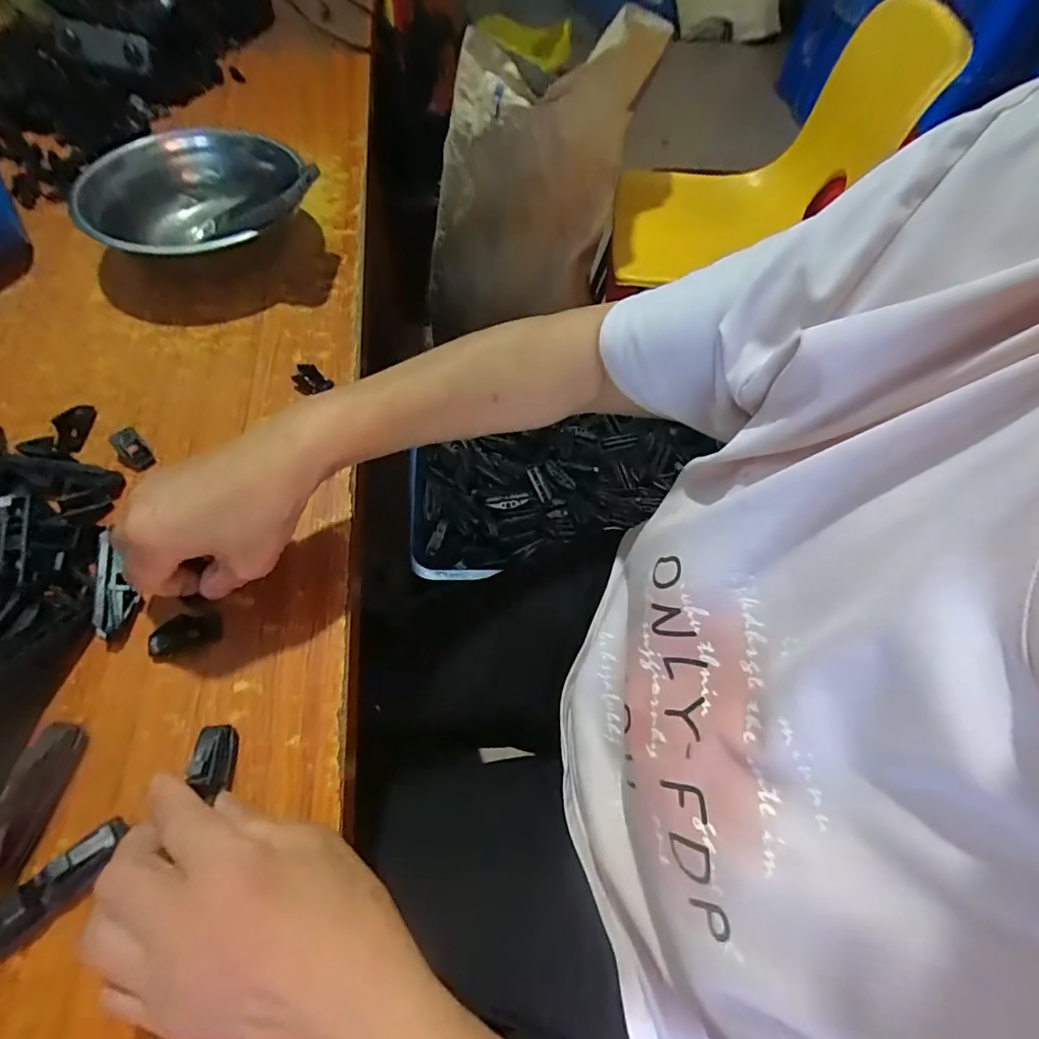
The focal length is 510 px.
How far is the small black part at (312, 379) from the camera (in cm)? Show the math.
Edge pixels: (291, 381), (332, 381)
Actual size ≈ 3.4 cm
Size in pixels = 332 - 291 = 41 px
Distance from the camera = focal length · actual size / size in pixels = 510 · 3.4 / 41 = 42.3 cm
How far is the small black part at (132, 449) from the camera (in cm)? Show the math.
Edge pixels: (117, 430), (144, 471)
Actual size ≈ 3.7 cm
Size in pixels = √((144 - 117)² + (471 - 430)²) = 49 px
Distance from the camera = focal length · actual size / size in pixels = 510 · 3.7 / 49 = 38.5 cm
